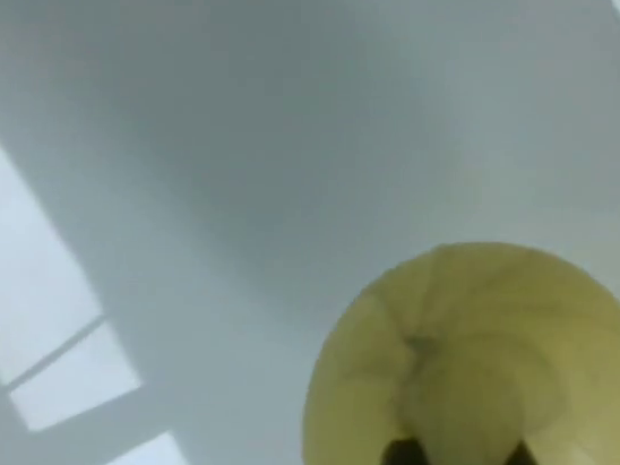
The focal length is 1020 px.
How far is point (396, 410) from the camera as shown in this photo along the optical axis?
11.2 cm

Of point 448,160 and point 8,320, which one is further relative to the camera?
point 8,320

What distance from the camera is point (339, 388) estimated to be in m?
0.123

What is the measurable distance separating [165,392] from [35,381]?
0.094 feet

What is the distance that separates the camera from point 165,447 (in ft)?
0.674

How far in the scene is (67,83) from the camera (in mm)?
210

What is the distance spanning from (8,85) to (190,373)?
0.069 m

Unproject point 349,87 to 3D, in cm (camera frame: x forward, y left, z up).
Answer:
(19.0, -0.7, 2.7)

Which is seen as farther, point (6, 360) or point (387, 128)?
point (6, 360)

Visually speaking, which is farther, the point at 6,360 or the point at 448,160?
the point at 6,360

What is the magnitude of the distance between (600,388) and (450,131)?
0.074 metres

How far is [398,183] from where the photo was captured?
18.8cm

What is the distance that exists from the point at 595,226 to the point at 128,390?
9.7 centimetres

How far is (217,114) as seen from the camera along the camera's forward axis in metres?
0.200

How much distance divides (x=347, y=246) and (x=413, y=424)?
8.6 cm

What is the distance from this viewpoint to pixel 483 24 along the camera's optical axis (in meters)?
0.180

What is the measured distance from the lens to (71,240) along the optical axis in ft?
0.693

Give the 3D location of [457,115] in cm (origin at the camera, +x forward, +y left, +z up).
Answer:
(18.3, -2.6, 2.1)

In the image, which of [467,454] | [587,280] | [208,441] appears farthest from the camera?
[208,441]

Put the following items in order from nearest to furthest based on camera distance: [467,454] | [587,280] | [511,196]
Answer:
[467,454] → [587,280] → [511,196]

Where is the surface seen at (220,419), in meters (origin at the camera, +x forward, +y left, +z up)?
(0.201, 0.017, -0.036)

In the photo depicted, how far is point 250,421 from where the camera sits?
7.85 inches
